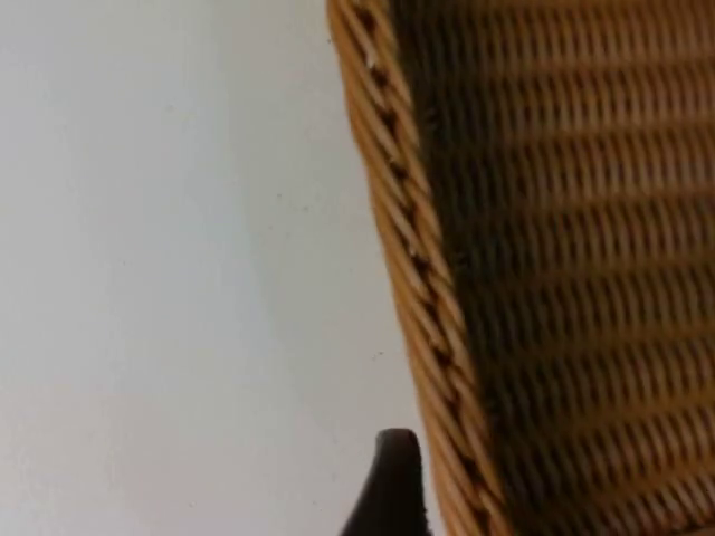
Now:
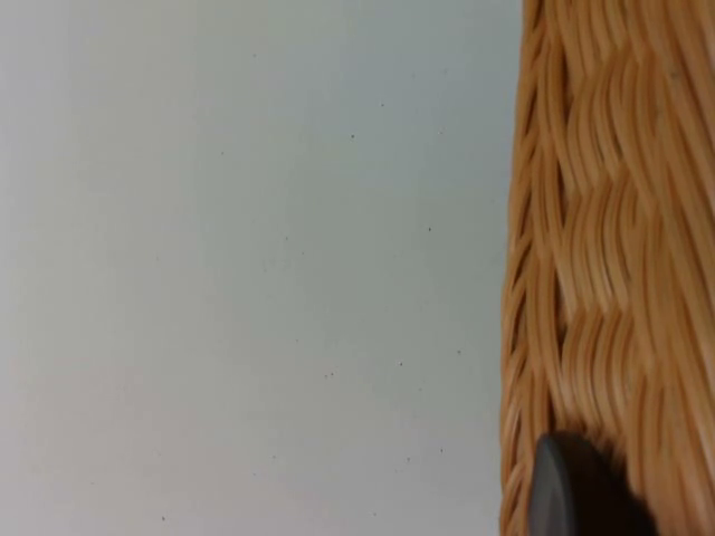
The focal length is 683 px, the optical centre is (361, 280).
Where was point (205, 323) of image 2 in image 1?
[205, 325]
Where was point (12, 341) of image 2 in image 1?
out of view
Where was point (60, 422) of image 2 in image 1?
[59, 490]
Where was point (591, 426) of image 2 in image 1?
moved
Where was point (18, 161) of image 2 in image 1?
out of view
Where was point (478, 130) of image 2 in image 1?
out of view
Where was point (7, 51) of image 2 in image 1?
out of view
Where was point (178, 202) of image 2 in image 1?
[133, 180]
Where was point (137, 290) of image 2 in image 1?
[111, 305]
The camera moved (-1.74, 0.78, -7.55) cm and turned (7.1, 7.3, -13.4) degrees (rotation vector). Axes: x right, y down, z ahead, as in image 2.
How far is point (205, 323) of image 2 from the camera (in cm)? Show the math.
In image 1: (205, 325)
Lens distortion: small
Without the rotation = (205, 325) rotated by (-7.1, -7.3, 13.4) degrees = (91, 364)
Shift in x = 91 - 205 = -114 px
Pixels from centre = 91 - 361 = -270 px
Depth = (focal length * move right - pixels from centre * move ahead) / shift = (683 * (-1.74) - (-270) * (-7.55)) / (-114) = (-1188.42 - 2038.5) / (-114) = -3226.92 / (-114) = 28.3 cm
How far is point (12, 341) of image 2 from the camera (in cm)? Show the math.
In image 1: out of view, so can't triangulate
Depth by eye: about 26.2 cm
